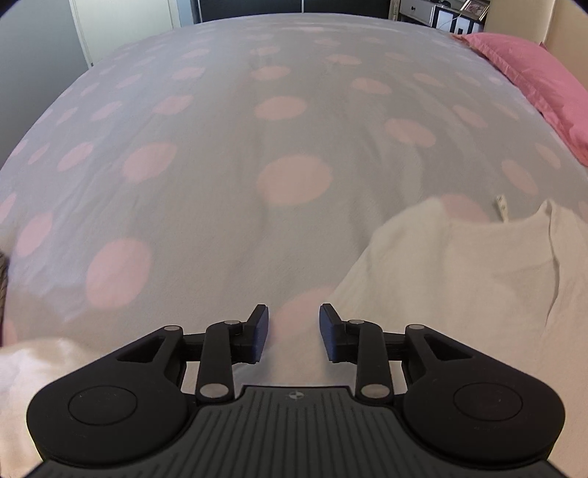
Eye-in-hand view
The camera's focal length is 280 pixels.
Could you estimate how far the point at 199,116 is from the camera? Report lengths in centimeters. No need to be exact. About 34 cm.
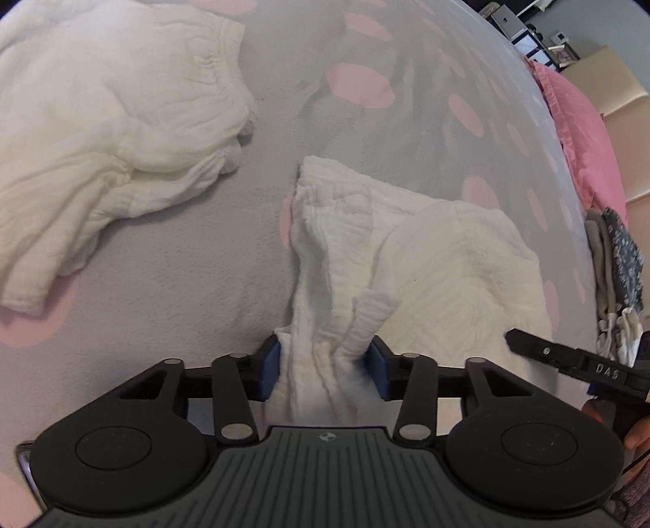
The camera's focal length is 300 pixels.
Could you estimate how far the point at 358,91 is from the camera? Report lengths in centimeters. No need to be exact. About 24 cm.
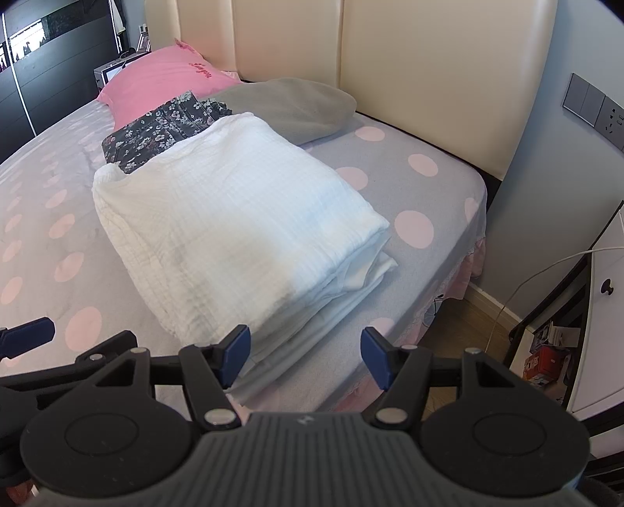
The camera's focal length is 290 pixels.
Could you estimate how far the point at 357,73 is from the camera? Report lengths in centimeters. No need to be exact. About 62 cm.
